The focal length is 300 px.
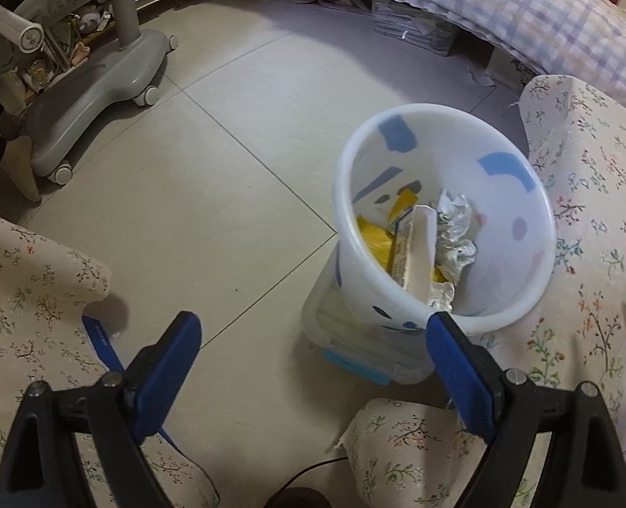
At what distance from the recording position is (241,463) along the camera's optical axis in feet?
1.261

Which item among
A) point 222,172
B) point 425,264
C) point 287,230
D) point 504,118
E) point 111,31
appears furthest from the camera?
point 111,31

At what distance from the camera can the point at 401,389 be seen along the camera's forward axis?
426mm

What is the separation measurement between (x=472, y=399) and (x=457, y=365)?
1.4 cm

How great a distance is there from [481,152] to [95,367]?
1.815 ft

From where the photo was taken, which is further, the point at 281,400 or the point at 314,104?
the point at 314,104

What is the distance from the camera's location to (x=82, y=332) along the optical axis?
0.372m

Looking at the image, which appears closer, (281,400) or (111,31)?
(281,400)

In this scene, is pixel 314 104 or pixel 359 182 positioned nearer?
pixel 359 182

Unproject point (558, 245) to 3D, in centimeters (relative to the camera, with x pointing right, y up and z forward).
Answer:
(19.9, 0.3, 18.4)

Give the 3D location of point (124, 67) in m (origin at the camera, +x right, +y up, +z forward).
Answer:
(-0.520, 0.500, 0.583)

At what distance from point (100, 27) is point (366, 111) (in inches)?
48.48

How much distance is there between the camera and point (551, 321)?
6.09 inches

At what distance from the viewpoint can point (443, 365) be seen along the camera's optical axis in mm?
95

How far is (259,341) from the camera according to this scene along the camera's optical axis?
45.5cm

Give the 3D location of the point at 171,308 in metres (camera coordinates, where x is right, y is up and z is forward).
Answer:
(-0.242, -0.096, 0.472)

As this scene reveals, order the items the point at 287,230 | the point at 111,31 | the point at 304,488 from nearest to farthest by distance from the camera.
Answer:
the point at 304,488 < the point at 287,230 < the point at 111,31

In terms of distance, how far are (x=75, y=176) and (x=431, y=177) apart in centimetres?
80.6

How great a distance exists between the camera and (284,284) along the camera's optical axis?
1.597ft

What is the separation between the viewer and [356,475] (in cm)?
26.4

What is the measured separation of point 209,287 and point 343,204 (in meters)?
0.369

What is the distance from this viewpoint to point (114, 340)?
1.473 ft

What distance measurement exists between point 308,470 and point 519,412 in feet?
1.461
